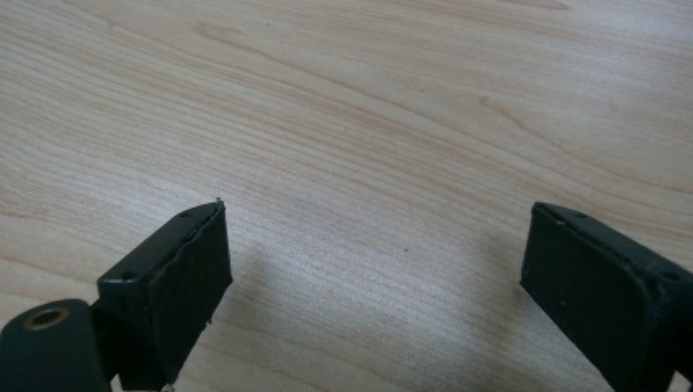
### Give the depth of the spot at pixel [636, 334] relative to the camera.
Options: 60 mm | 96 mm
60 mm

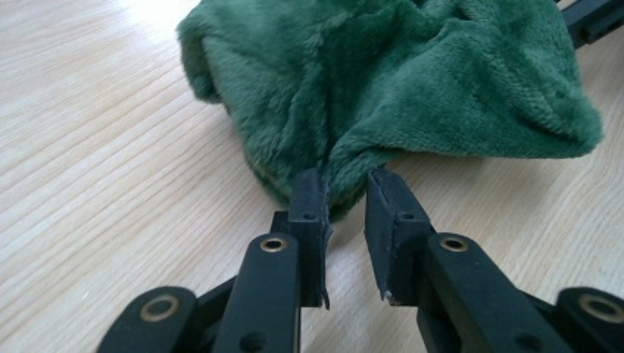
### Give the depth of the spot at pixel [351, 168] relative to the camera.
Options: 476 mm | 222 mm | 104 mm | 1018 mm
104 mm

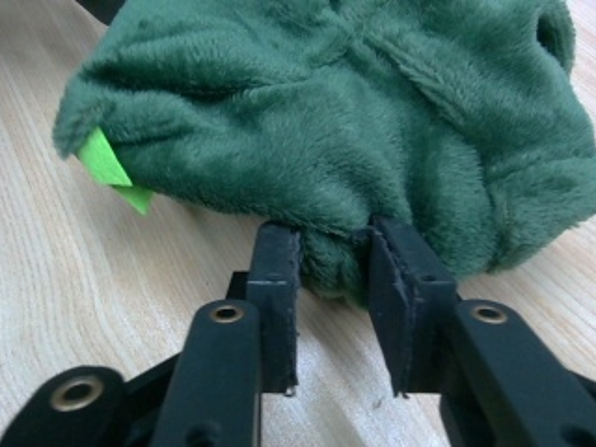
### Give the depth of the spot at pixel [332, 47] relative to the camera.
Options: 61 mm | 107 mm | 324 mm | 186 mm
107 mm

